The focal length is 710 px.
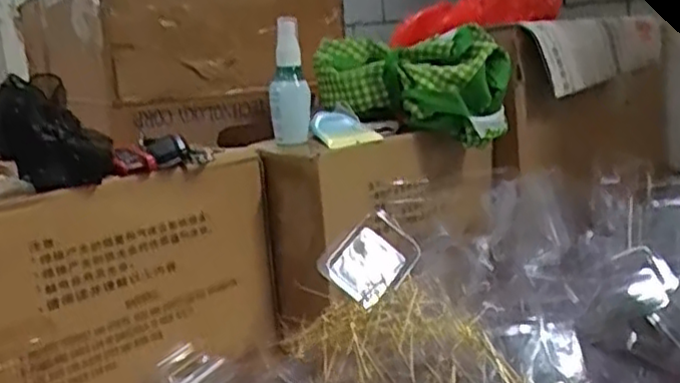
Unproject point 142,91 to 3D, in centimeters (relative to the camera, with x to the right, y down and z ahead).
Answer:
(-22.7, -11.5, 81.5)

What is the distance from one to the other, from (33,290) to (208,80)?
42.3 centimetres

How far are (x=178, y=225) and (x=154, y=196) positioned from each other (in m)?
0.036

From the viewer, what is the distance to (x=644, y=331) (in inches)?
25.04

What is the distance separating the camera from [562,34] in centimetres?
81.9

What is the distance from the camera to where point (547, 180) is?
2.344 ft

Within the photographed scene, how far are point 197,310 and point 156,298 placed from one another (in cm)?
4.3

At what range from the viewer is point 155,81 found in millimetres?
827

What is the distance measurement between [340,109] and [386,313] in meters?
0.271

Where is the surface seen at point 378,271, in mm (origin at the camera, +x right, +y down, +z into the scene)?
(35, 71, 633)

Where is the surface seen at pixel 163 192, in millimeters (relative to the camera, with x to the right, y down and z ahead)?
(-147, 0, 589)

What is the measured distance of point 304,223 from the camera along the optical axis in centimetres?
66.3

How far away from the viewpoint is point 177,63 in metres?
0.841

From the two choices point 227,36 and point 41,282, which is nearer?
point 41,282

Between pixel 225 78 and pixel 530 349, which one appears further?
pixel 225 78

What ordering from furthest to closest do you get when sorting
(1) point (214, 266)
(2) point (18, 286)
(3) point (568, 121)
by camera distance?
(3) point (568, 121) → (1) point (214, 266) → (2) point (18, 286)

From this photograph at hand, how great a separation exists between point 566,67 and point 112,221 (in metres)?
0.530

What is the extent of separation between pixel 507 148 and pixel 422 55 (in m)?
0.158

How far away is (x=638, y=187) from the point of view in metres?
0.764

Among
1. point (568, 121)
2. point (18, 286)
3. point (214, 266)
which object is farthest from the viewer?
point (568, 121)

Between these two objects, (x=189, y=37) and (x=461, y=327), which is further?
(x=189, y=37)

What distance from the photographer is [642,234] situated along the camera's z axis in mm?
706

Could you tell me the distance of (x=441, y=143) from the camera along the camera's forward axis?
756mm
